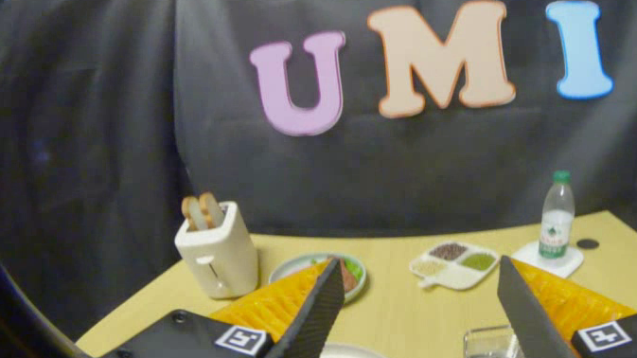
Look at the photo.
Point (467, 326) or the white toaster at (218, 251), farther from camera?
white toaster at (218, 251)
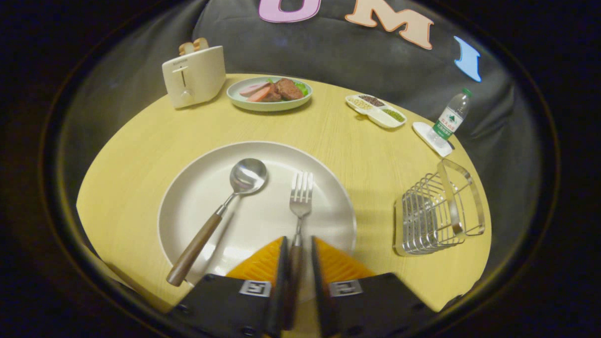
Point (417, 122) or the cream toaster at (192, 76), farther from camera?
point (417, 122)
